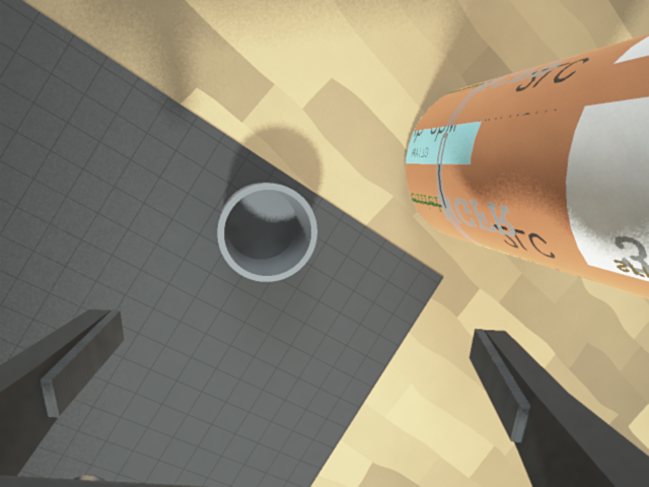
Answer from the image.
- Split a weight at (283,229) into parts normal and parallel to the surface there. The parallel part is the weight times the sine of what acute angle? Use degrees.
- 0°.
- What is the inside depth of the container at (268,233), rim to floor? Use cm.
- 2 centimetres.
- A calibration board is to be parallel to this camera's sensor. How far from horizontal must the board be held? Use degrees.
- 18°.
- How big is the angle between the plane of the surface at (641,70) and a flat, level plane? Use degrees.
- 90°.
